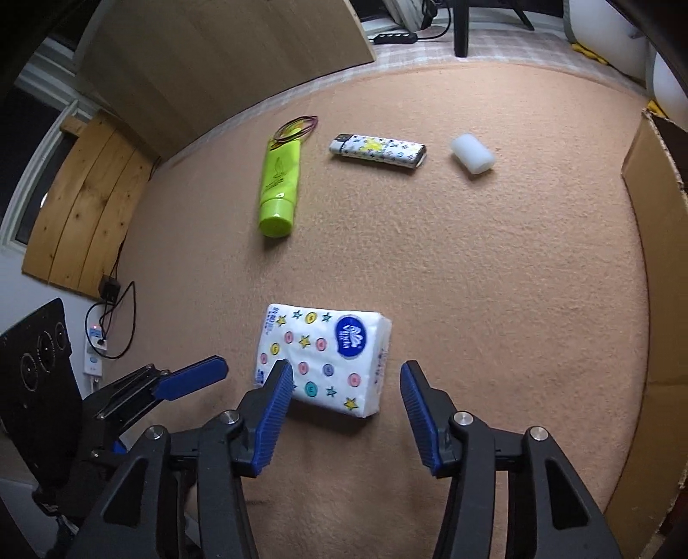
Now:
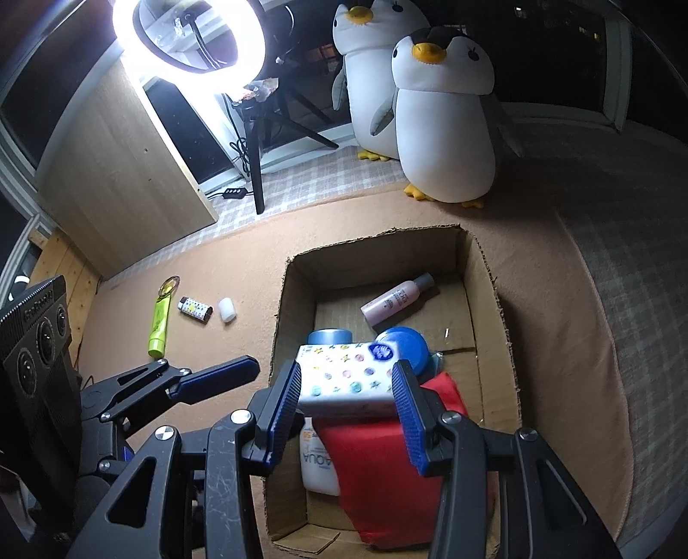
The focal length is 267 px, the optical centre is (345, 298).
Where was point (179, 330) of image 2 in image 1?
[335, 186]
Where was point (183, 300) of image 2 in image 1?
[342, 138]
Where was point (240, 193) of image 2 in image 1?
[408, 37]
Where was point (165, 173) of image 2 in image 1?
out of view
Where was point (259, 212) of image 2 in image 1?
[461, 55]
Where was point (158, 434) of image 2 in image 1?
on the gripper
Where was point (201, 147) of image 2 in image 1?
out of view
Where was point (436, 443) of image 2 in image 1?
on the gripper
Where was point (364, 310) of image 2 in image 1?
out of view
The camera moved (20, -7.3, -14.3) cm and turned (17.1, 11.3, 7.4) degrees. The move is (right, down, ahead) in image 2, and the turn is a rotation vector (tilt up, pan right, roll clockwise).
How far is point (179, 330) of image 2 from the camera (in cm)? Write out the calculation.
In image 1: (335, 186)
Lens distortion: too large to triangulate
Depth ≈ 35.4 cm
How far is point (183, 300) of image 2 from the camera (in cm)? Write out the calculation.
In image 1: (342, 138)
Lens distortion: too large to triangulate
Depth ≈ 36.8 cm
